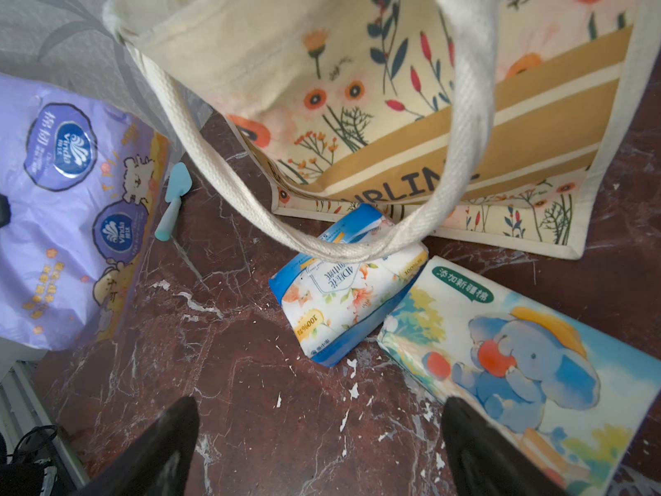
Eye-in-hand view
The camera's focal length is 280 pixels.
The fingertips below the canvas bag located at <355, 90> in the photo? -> yes
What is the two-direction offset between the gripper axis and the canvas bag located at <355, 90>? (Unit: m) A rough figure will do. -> 0.02 m to the right and 0.09 m up
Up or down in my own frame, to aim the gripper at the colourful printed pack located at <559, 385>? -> down
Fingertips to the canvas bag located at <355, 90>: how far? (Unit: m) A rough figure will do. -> 0.14 m
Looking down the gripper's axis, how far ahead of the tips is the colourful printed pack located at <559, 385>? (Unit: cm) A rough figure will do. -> 5 cm
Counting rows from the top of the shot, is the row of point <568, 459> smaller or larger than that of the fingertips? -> larger
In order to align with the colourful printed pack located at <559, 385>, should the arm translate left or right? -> right
